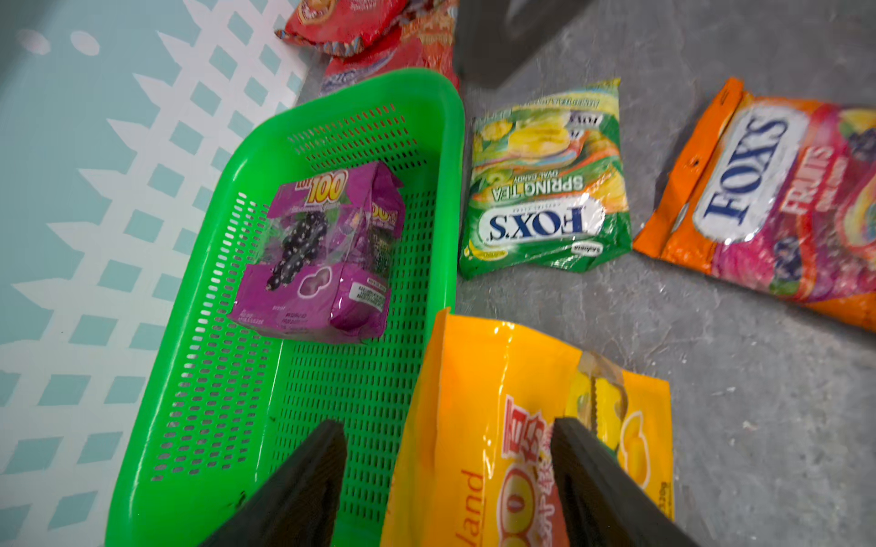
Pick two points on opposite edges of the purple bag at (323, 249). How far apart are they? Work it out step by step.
True size ≈ 12.7 cm
Edges: (266, 239), (391, 261)
Size in the image = sqrt((391 - 266)^2 + (261 - 239)^2) = 127 px
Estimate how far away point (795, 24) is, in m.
0.231
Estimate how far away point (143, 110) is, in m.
0.373
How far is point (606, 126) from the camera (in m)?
0.248
